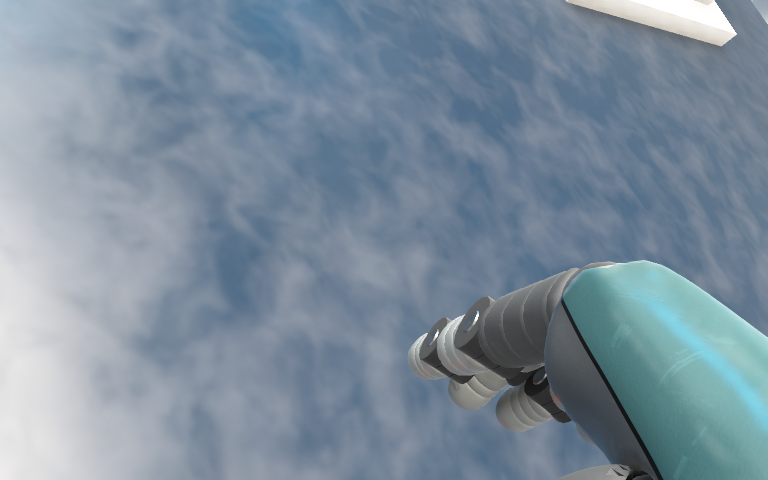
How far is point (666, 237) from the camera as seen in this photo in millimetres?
705

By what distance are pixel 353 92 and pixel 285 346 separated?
231mm

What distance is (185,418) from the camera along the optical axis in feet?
1.135

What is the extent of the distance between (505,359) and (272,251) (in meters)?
0.276

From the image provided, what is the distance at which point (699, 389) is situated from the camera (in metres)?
0.094

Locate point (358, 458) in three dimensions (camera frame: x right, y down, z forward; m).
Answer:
(-0.014, 0.120, 0.387)

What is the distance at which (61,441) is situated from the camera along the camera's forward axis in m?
0.310

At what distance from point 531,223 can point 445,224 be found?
99mm

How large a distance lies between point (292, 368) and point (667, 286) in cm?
29.6

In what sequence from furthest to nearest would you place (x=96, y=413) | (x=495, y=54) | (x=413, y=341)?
1. (x=495, y=54)
2. (x=413, y=341)
3. (x=96, y=413)

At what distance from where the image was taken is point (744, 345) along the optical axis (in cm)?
10.2

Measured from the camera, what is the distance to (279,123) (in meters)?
0.485

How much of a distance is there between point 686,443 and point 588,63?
2.570 feet

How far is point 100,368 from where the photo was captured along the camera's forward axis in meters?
0.335

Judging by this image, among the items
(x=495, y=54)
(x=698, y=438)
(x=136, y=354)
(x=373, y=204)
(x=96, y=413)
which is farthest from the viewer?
(x=495, y=54)

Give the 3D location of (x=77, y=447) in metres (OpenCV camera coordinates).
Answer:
(-0.136, 0.092, 0.313)

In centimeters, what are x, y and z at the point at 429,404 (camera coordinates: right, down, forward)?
(2.8, 10.1, 43.4)

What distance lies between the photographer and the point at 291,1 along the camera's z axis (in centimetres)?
56.2

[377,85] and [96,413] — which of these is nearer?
[96,413]

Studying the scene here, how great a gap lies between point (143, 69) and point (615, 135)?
19.98 inches

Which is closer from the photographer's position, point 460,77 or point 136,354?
point 136,354

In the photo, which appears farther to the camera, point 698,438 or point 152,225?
point 152,225

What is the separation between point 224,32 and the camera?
0.501m
